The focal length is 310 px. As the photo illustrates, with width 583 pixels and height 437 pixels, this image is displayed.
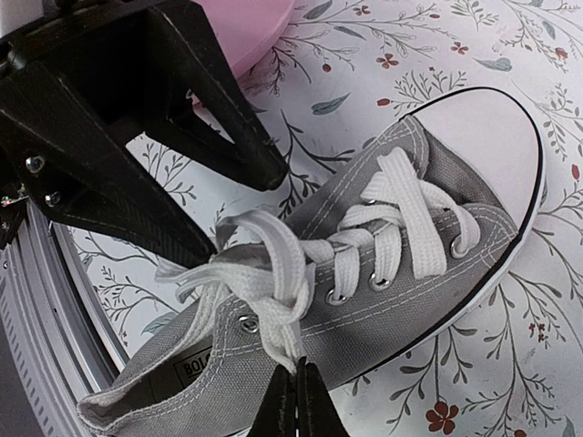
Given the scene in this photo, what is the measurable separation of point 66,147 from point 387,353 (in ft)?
0.412

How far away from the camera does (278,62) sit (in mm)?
210

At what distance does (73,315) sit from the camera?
20.6 cm

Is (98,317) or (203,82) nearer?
(203,82)

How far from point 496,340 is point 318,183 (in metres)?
0.129

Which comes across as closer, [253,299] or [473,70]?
[253,299]

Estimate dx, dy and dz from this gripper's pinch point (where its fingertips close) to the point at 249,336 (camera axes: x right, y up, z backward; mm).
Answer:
(-17, 9, -12)

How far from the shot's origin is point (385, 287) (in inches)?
4.15

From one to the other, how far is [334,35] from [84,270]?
0.884 feet

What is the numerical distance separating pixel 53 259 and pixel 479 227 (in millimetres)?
325

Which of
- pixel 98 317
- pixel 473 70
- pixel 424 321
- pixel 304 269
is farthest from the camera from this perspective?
pixel 98 317

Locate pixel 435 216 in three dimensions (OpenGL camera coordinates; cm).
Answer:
(5.0, 0.0, -10.2)

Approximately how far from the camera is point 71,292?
21.2cm

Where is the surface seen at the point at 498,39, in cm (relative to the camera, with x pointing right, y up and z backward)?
(14.9, 12.8, -16.5)

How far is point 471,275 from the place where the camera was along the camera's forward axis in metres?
0.107

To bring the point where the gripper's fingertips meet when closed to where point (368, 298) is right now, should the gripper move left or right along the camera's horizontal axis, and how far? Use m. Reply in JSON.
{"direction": "right", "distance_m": 0.026}

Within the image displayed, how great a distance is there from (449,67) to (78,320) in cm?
33.4

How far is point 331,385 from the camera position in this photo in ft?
0.356

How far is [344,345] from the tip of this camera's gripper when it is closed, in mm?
23

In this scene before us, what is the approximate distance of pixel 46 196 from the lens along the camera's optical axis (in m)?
0.087

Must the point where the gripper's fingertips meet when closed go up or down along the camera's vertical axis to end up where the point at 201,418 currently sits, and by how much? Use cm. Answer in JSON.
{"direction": "down", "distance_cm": 3.0}

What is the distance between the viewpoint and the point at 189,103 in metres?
0.126

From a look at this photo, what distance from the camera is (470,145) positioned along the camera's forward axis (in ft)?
0.364

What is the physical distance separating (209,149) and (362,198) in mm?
63

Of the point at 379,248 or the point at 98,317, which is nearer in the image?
the point at 379,248

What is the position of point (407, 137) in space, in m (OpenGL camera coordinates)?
(0.047, 0.032, -0.120)

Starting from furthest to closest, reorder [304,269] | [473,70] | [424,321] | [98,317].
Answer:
1. [98,317]
2. [473,70]
3. [424,321]
4. [304,269]
